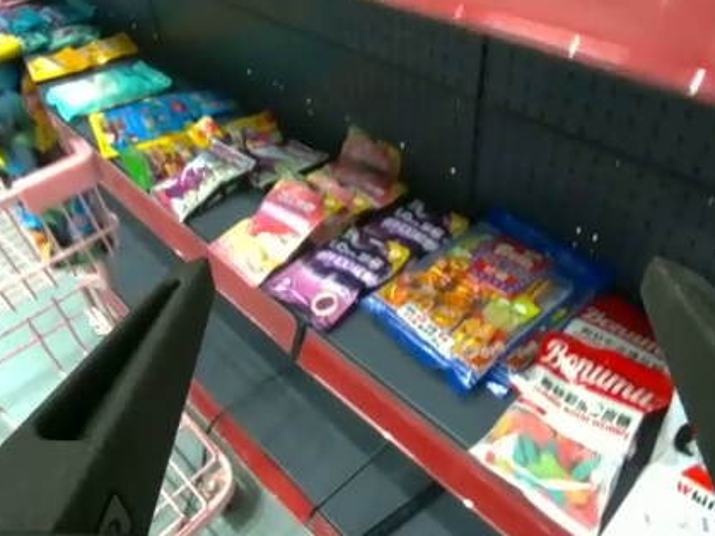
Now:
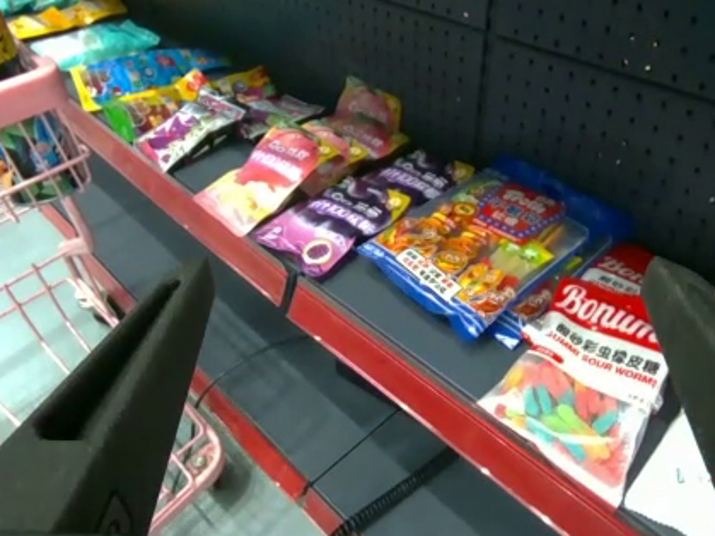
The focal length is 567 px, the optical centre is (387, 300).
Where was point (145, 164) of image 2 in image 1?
[163, 213]
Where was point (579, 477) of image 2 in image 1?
[559, 519]
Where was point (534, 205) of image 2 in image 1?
[523, 260]
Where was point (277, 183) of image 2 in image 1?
[286, 235]
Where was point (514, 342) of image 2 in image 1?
[503, 390]
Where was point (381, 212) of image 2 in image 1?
[382, 263]
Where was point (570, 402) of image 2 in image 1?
[553, 450]
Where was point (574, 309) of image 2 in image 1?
[557, 364]
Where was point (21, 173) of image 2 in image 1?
[59, 243]
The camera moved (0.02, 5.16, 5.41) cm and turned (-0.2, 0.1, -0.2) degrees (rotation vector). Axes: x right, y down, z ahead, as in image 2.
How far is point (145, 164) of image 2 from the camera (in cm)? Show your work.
Same point in image 1: (163, 213)
Lens distortion: small
Corrected for the turn = (163, 213) rotated by (0.2, -0.1, 0.2) degrees = (162, 210)
Parallax in y = 210 - 164 = 46 px
Pixels from centre = 210 - 300 = -90 px
Depth = (focal length · move down - pixels from centre · move ahead) / parallax = (567 · 5.16 - (-90) · 5.41) / 46 = (2925.72 - (-486.9)) / 46 = 3412.62 / 46 = 74.2 cm
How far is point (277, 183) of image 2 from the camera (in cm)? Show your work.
Same point in image 1: (286, 235)
Lens distortion: small
Corrected for the turn = (286, 235) rotated by (0.2, -0.1, 0.2) degrees = (285, 233)
Parallax in y = 233 - 183 = 50 px
Pixels from centre = 233 - 300 = -67 px
Depth = (focal length · move down - pixels from centre · move ahead) / parallax = (567 · 5.16 - (-67) · 5.41) / 50 = (2925.72 - (-362.47)) / 50 = 3288.19 / 50 = 65.8 cm
